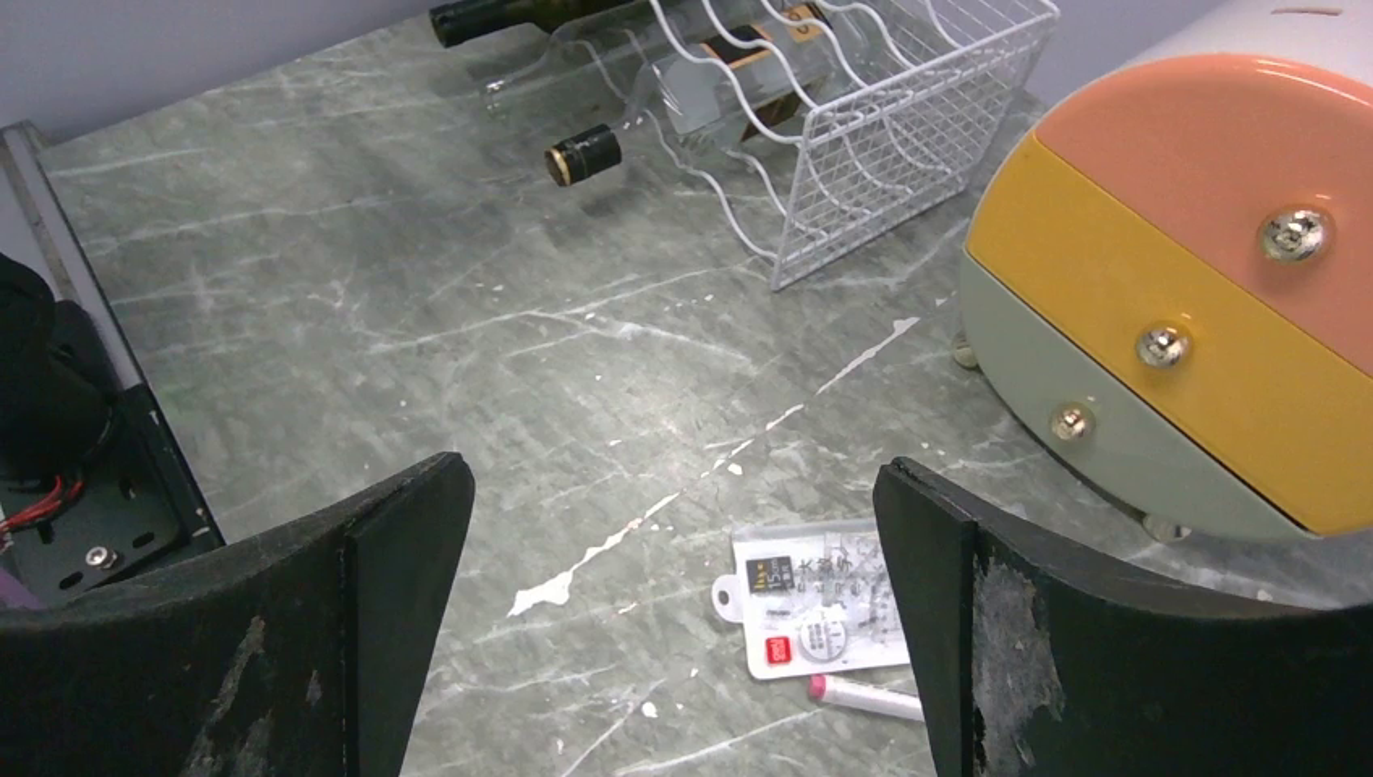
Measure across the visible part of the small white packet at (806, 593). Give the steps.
Actual size ~ 7.9 cm
Edge pixels: (799, 525), (815, 672)
Apparent size = sqrt((815 - 799)**2 + (672 - 525)**2) = 148 px
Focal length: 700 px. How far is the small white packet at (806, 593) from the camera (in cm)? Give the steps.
Depth = focal length * actual size / apparent size = 700 * 7.9 / 148 = 37.4 cm
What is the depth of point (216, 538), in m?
0.385
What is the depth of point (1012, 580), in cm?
8.5
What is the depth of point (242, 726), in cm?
7.5
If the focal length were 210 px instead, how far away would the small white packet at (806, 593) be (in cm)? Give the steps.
Depth = focal length * actual size / apparent size = 210 * 7.9 / 148 = 11.2 cm
